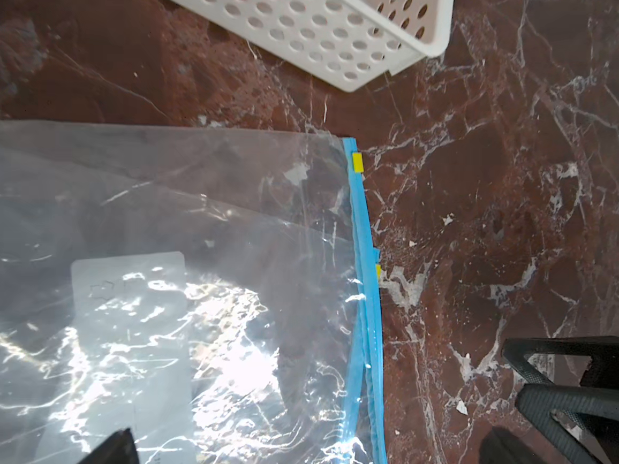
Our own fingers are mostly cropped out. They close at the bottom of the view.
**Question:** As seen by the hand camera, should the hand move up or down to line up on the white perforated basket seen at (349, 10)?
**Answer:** For the fingers to point right at the white perforated basket seen at (349, 10), the wrist-cam view says move up.

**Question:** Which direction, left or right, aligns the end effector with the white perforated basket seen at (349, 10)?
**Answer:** Relative to the end effector, the white perforated basket seen at (349, 10) falls on the right.

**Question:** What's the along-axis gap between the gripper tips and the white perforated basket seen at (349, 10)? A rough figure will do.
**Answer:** Depth-wise, along the approach, the white perforated basket seen at (349, 10) lies in front of the fingers by 17 centimeters.

